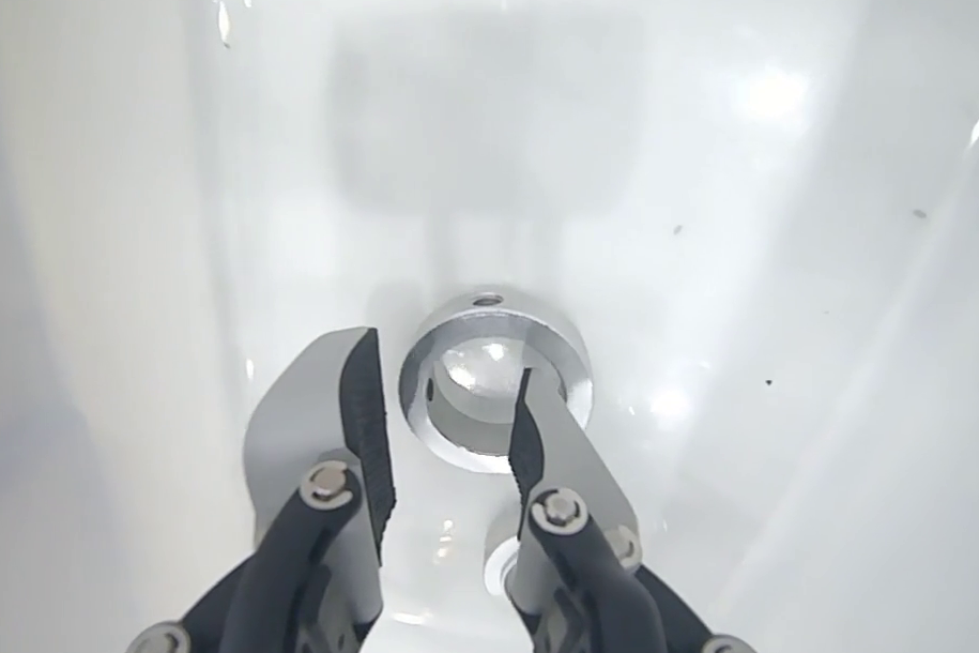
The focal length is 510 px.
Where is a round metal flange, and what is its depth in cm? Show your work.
Pixel: (463, 367)
Opposite edges: (411, 427), (574, 328)
Span in the image = sqrt((574 - 411)**2 + (427 - 328)**2) = 191 px
Physical span ~ 5.1 cm
Depth = focal length * physical span / span in the image = 510 * 5.1 / 191 = 13.6 cm
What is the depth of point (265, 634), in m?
0.07
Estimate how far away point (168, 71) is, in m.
0.12
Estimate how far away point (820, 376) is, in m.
0.13
